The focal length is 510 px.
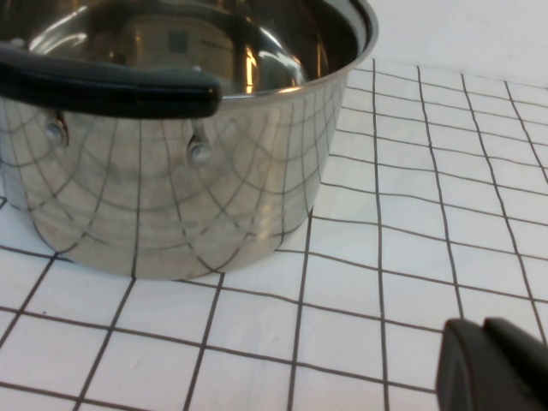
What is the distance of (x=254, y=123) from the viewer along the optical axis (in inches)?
9.03

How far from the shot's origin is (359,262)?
0.330 m

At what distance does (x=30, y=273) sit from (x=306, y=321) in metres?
0.157

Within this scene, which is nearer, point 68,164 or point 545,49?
point 68,164

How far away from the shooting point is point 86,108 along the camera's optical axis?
0.509 feet

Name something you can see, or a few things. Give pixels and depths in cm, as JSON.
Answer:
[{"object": "steel pot", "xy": [170, 128], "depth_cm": 21.6}]

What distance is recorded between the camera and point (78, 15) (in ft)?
1.161

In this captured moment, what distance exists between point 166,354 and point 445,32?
0.448m

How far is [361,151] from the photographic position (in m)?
0.428

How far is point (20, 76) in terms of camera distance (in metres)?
0.153

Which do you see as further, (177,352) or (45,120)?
(177,352)

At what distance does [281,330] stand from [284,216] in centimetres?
6.9

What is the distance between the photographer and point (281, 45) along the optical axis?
381mm

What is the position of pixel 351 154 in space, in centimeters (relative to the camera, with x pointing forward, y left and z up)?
(42.4, -6.8, 5.4)

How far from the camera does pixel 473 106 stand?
1.683 ft

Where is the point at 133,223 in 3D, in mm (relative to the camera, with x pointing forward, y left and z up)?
(261, 69, -2)

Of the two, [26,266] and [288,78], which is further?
[288,78]

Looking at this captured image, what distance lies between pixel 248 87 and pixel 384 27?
0.704 feet
